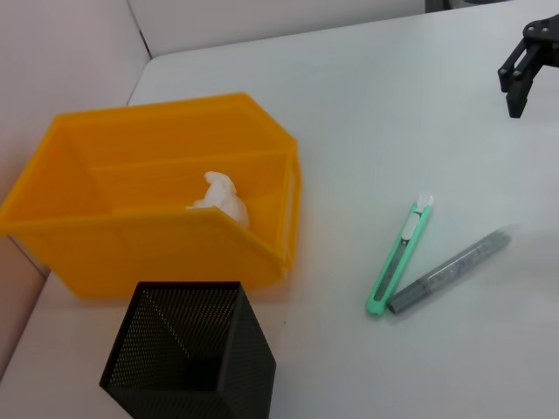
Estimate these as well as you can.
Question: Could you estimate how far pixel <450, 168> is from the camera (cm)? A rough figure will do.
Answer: I'd say 50 centimeters.

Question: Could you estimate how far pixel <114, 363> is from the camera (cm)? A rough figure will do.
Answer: I'd say 32 centimeters.

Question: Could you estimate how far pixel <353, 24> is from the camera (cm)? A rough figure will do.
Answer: I'd say 73 centimeters.

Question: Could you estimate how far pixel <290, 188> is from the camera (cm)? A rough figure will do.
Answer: I'd say 45 centimeters.

